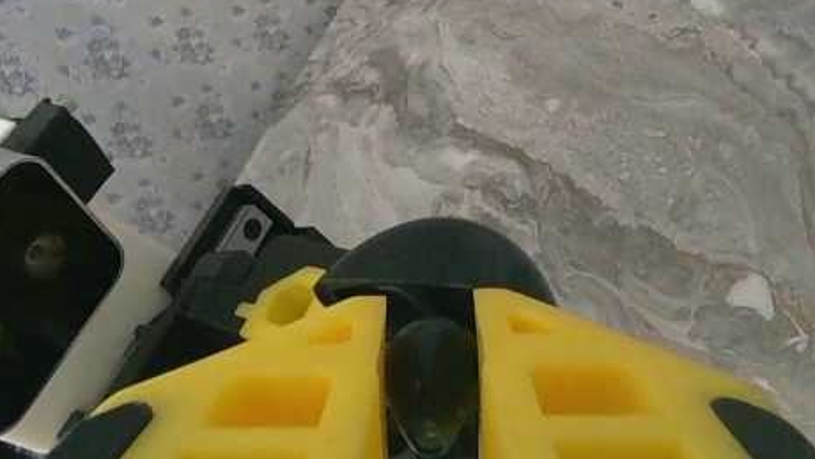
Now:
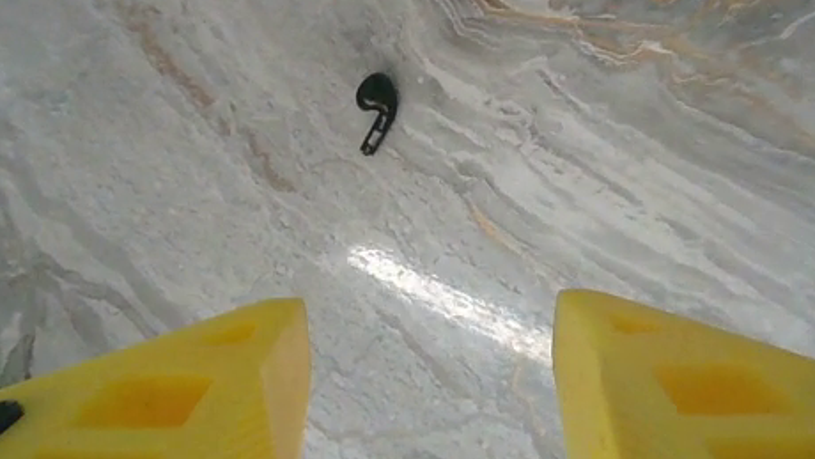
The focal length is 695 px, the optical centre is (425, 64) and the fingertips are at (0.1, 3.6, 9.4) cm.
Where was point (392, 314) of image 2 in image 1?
out of view
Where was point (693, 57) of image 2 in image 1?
[792, 398]
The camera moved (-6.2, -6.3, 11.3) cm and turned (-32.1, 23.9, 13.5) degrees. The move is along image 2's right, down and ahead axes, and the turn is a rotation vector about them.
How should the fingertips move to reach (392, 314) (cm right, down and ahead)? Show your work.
Same point in image 1: out of view, so can't triangulate
Depth ≈ 26.7 cm
Right of the camera = (x - centre x) * depth / focal length = (392 - 425) * 26.7 / 695 = -1.3 cm
Down from the camera = (y - centre y) * depth / focal length = (314 - 64) * 26.7 / 695 = 9.6 cm
Offset = (right, down, depth) - fingertips = (-1.3, 9.6, 26.7) - (0.1, 3.6, 9.4) = (-1.4, 6.0, 17.3) cm
If I closed now, would that point be between the fingertips? no
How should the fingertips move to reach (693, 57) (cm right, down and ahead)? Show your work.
Same point in image 1: (792, 398)
Lens distortion: small
With the camera's turn undone = (792, 398) rotated by (32.1, -23.9, -13.5) degrees = (469, -75)
Parallax in x = 469 - 693 = -224 px
Pixels from centre = 469 - 425 = 44 px
Depth = (focal length * move right - pixels from centre * move ahead) / parallax = (695 * (-6.2) - 44 * 11.3) / (-224) = (-4309 - 497.2) / (-224) = -4806.2 / (-224) = 21.5 cm
Right of the camera = (x - centre x) * depth / focal length = (693 - 425) * 21.5 / 695 = 8.3 cm
Down from the camera = (y - centre y) * depth / focal length = (57 - 64) * 21.5 / 695 = -0.2 cm
Offset = (right, down, depth) - fingertips = (8.3, -0.2, 21.5) - (0.1, 3.6, 9.4) = (8.2, -3.8, 12.1) cm
If I closed now, would that point be between the fingertips? no
